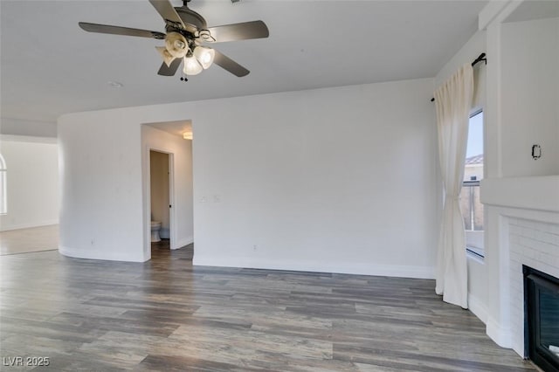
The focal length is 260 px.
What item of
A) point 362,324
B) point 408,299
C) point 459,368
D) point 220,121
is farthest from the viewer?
point 220,121

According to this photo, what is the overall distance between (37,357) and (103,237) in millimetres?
3200

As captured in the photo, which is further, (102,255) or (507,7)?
(102,255)

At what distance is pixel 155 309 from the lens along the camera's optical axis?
9.34ft

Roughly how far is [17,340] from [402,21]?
14.7 ft

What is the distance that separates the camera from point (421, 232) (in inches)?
144

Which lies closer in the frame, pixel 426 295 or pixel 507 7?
pixel 507 7

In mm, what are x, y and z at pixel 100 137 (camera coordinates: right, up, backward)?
(-3467, 936, -4941)

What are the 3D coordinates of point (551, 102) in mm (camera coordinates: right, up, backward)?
(2145, 658, -2018)

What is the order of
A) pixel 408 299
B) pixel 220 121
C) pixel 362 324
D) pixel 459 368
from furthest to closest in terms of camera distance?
pixel 220 121 → pixel 408 299 → pixel 362 324 → pixel 459 368

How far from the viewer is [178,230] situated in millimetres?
5738

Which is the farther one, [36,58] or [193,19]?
[36,58]

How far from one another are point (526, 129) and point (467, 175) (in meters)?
0.96

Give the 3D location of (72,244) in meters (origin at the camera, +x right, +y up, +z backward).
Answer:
(-4.16, -1.16, -5.13)

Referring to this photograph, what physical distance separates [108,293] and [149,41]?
3069mm

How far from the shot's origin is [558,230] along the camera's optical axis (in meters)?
1.70

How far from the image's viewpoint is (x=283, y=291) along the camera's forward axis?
3.29 meters

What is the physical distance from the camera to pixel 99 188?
16.2 feet

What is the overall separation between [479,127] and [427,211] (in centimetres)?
136

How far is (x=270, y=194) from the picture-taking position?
417 centimetres

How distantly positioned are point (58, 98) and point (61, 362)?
4.09 metres

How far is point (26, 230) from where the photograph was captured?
8383 millimetres

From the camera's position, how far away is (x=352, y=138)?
388 cm
